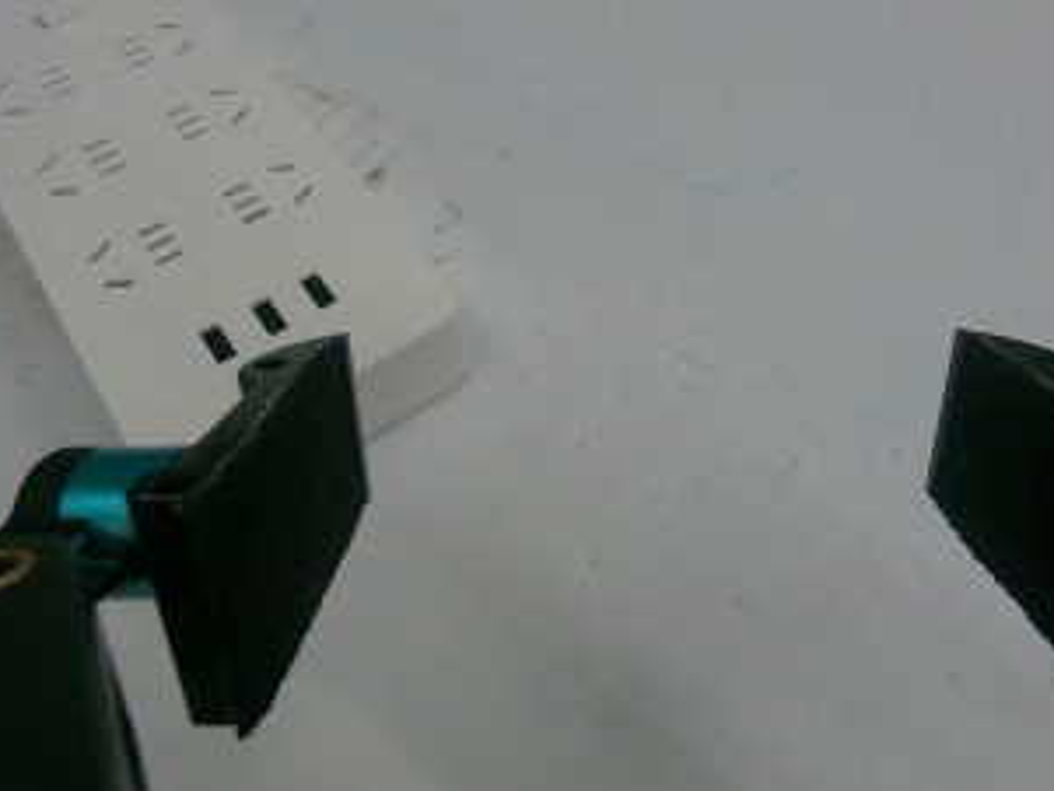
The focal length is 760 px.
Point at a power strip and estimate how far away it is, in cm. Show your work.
Position in the image: (208, 239)
Endpoints: (43, 279), (314, 133)
Span in pixels = √((314 - 43)² + (279 - 133)²) = 308 px
True span ≈ 8.4 cm
Depth = focal length · true span / span in pixels = 760 · 8.4 / 308 = 20.7 cm
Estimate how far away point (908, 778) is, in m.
0.170
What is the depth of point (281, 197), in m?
0.215
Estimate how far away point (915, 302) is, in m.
0.239
